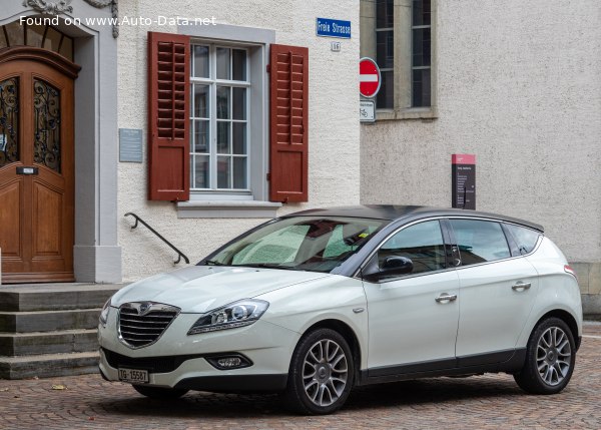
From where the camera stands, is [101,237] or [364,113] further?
[364,113]

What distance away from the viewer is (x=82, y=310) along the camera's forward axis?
42.7ft

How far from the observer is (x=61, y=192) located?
14.6 m

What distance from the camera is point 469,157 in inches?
773

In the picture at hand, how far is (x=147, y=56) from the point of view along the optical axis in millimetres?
15000

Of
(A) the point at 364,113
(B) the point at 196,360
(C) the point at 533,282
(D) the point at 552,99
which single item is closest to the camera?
(B) the point at 196,360

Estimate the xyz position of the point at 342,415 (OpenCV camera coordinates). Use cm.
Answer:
(31, 147, 968)

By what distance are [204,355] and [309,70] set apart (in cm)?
794

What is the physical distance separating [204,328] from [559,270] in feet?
12.4

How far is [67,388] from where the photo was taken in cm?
1143

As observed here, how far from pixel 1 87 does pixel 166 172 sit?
2119 millimetres

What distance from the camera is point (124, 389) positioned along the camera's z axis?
11398mm

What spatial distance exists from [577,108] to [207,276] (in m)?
13.7

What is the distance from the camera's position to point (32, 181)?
1426 cm

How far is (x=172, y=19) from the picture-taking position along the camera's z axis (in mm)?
15219

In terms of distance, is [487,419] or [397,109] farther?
[397,109]

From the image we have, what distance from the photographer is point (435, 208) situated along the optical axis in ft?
36.6

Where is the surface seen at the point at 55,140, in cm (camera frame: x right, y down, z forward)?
(-272, -82, 1461)

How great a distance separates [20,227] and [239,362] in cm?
560

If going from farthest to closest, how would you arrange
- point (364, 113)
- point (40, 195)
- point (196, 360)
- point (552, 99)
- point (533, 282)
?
point (552, 99) > point (364, 113) > point (40, 195) > point (533, 282) > point (196, 360)

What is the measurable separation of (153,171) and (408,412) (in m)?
5.84

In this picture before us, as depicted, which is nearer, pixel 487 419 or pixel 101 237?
pixel 487 419

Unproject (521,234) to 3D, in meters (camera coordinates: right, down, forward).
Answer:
(1.94, 0.17, 11.57)
